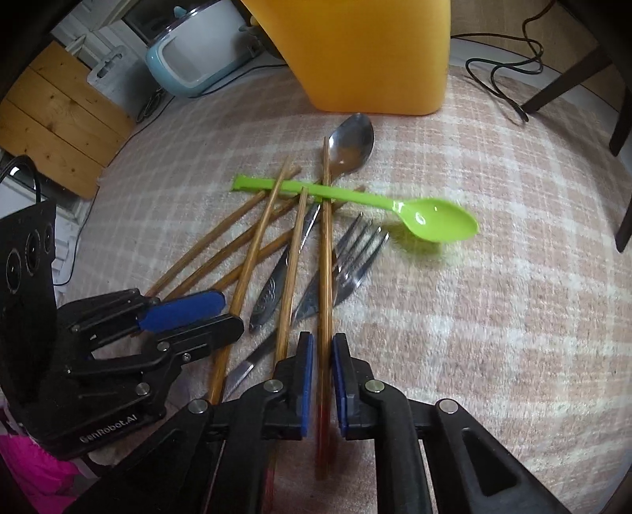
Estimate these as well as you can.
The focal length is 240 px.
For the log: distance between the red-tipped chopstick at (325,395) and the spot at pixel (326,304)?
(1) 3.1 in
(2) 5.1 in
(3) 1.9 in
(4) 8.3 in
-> 3
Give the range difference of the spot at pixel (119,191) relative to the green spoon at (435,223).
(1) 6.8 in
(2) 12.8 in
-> 1
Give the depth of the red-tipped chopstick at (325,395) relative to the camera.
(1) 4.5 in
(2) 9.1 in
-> 1
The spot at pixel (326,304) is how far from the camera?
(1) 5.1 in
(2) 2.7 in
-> 1
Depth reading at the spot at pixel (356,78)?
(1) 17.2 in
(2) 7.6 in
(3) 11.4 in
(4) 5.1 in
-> 4
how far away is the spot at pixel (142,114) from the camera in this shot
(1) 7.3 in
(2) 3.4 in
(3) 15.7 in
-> 3
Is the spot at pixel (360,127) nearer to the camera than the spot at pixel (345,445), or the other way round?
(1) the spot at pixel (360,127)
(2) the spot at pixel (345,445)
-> 2
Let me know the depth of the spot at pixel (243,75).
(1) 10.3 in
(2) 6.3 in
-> 1
